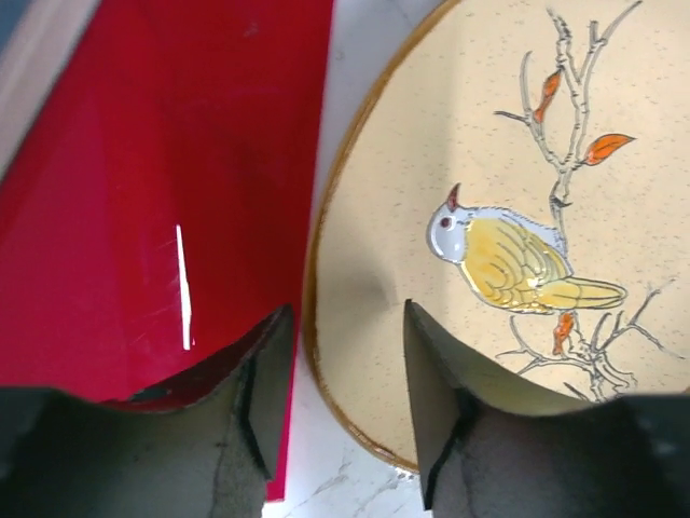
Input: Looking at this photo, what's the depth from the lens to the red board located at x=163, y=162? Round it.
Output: Somewhere near 13 cm.
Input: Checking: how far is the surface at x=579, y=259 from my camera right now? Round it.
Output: Depth: 17 cm.
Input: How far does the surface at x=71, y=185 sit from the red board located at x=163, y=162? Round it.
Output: About 3 cm apart.
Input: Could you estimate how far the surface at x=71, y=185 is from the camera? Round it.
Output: 13 cm, roughly.
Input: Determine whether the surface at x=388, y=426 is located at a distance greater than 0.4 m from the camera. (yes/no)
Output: No
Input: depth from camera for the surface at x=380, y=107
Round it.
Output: 14 cm or so.
